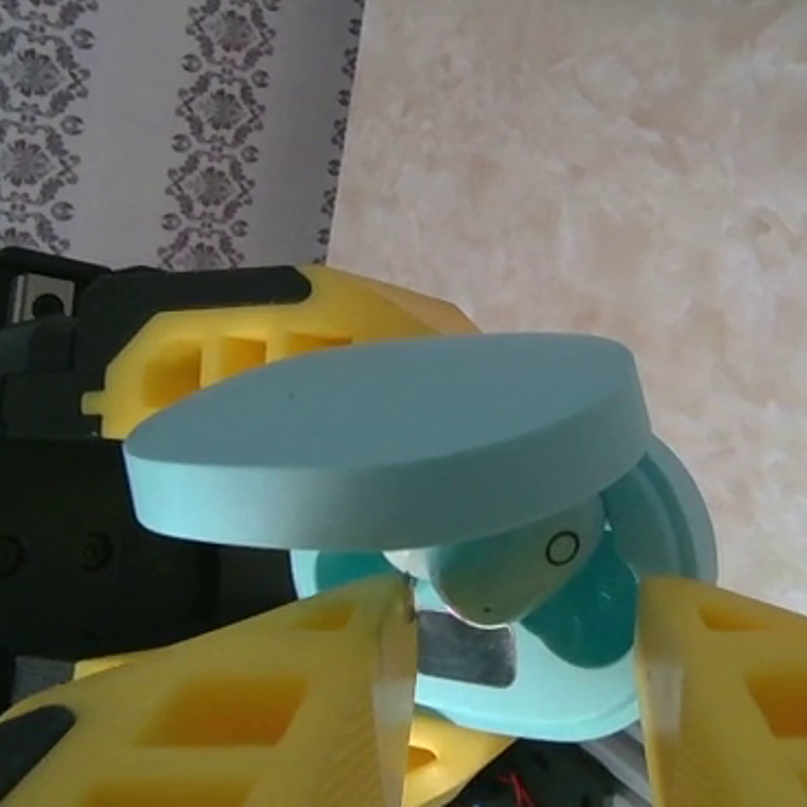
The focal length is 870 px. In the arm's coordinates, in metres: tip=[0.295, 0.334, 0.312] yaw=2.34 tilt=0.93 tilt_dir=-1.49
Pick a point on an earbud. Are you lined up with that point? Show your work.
Earbud: at (512, 562)
Spot straight below the gripper: (528, 615)
Offset right in the image ~ 0.000 m
Offset up in the image ~ 0.006 m
Image right, in the arm's axes = (cos(yaw), sin(yaw)) = (cos(2.34), sin(2.34)) = (-0.696, 0.718)
Image up, in the arm's axes = (-sin(yaw), cos(yaw)) = (-0.718, -0.696)
Move = offset right * image right + offset up * image up = 0.000 * (-0.696, 0.718) + 0.006 * (-0.718, -0.696) = (-0.004, -0.004) m
New position = tip + move = (0.295, 0.334) + (-0.004, -0.004) = (0.291, 0.330) m
Distance to move = sqrt((-0.004)**2 + (-0.004)**2) = 0.006 m
Lined up (within 0.02 m)? 0.006 < 0.02, so yes
